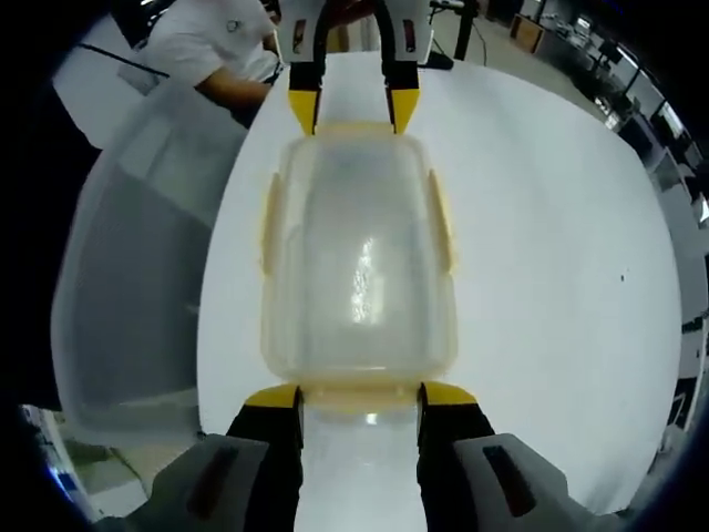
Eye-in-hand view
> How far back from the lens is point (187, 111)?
Maybe 18.9 cm.
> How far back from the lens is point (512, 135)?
Maybe 25.7 cm.
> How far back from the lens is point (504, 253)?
Maybe 21.3 cm.
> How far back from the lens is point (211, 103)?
Maybe 22.0 cm.
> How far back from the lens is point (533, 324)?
Maybe 19.2 cm.
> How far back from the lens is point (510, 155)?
Maybe 24.6 cm.
